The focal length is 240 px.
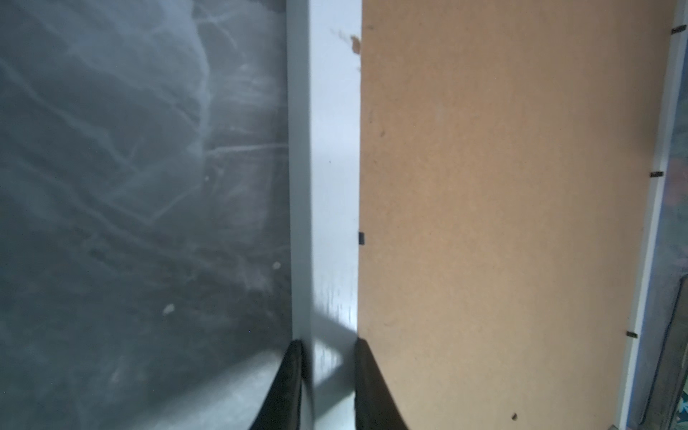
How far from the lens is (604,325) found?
241mm

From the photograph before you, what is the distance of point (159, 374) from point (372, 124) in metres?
0.120

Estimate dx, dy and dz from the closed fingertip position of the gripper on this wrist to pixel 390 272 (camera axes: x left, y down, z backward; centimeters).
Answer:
(-2.9, -2.7, -2.0)

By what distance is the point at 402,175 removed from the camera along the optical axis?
0.360 ft

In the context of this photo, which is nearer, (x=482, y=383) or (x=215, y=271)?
(x=215, y=271)

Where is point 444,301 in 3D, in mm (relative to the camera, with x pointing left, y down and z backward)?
(-62, 43, -132)

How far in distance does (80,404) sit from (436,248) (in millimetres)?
150

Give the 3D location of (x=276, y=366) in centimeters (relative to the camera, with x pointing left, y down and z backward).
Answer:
(2.4, 6.0, -10.4)

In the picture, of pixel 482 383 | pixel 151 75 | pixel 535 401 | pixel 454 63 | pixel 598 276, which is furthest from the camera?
pixel 598 276

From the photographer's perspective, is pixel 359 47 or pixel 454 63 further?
pixel 454 63

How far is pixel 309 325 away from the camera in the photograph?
0.271 feet

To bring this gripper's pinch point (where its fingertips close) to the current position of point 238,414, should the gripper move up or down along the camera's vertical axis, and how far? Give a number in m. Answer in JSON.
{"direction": "down", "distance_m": 0.025}

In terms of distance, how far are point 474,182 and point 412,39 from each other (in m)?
0.076

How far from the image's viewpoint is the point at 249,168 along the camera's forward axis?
9.0 cm

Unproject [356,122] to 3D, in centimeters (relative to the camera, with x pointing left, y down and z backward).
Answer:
(-0.9, -3.1, -8.3)

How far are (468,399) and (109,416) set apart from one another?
181 millimetres

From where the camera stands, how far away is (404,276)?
0.387 ft

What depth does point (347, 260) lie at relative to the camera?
8.6 cm

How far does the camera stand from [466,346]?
14.4cm

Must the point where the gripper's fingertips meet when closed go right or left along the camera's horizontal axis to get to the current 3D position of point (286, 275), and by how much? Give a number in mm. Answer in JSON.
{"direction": "left", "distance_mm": 18}

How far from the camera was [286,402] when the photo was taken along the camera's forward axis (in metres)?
0.063

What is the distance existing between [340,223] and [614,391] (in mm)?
416

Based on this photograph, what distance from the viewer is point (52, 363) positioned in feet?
0.241

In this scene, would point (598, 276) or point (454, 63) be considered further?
point (598, 276)

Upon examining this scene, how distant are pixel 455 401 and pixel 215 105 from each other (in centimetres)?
19.3

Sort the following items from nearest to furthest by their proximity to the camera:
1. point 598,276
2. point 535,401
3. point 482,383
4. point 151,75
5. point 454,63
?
point 151,75
point 454,63
point 482,383
point 535,401
point 598,276

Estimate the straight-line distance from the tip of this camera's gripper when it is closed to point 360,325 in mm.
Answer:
25
